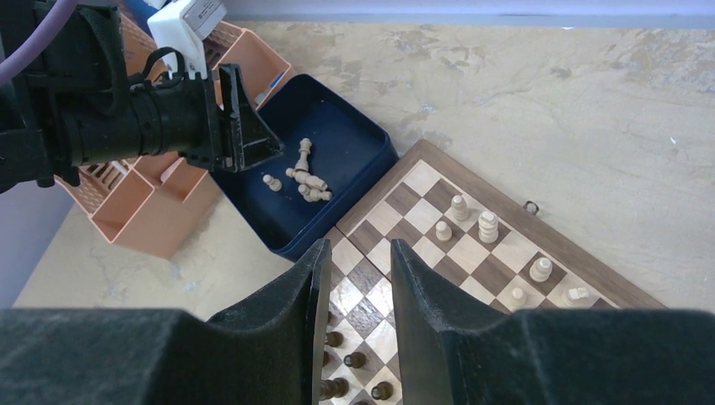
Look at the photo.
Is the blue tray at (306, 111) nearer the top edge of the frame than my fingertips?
Yes.

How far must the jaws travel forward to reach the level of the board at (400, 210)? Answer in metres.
Estimated 0.166 m.

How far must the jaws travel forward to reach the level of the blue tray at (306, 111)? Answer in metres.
Estimated 0.357 m.

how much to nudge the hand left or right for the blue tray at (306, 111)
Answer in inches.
3.2 in to the left, approximately.

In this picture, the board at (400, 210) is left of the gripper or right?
Should be right.

